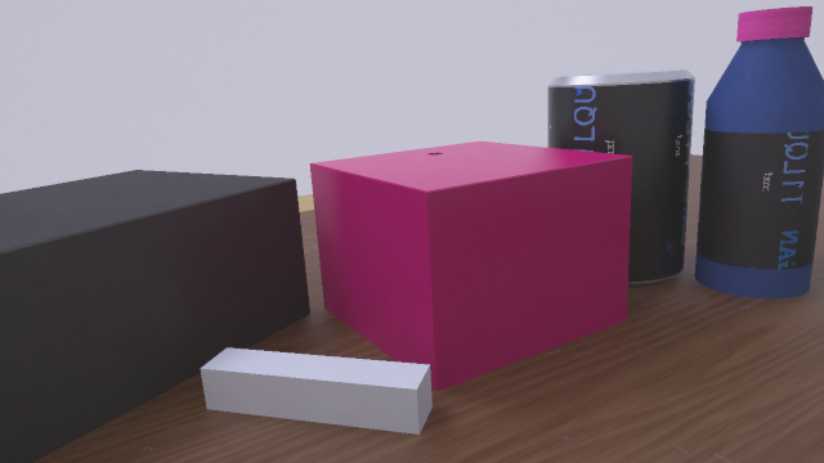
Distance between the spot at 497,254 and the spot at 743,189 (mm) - 140 mm
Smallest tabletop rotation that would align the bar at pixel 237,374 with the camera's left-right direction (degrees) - 16°
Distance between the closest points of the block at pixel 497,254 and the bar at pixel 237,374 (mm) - 11 mm
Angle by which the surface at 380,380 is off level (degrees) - 2°
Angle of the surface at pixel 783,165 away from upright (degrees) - 0°
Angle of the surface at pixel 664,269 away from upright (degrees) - 0°
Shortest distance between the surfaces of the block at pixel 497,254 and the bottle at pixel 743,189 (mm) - 64 mm
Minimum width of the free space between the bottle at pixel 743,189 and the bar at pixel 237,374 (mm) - 176 mm
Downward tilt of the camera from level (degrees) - 15°
